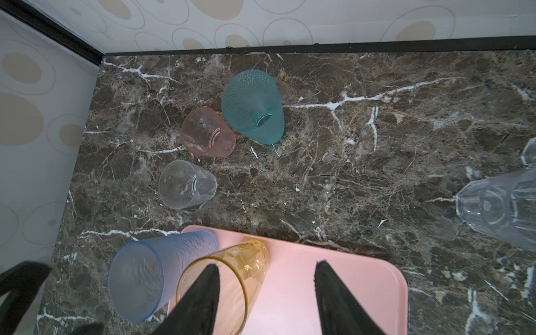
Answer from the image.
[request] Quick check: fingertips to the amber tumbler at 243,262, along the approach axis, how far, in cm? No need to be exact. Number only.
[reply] 9
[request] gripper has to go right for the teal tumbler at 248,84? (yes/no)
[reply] no
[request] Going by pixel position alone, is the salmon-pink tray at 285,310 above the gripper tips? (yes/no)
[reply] no
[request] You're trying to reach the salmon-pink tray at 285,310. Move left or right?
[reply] right
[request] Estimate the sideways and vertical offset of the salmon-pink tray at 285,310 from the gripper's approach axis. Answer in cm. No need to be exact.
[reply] right: 3, down: 24
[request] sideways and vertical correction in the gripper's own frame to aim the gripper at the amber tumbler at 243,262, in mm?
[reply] left: 27, down: 103
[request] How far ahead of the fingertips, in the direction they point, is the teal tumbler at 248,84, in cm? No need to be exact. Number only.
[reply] 21
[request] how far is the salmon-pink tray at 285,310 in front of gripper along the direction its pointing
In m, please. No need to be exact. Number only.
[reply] 0.11
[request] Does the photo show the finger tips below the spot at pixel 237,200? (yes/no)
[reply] yes
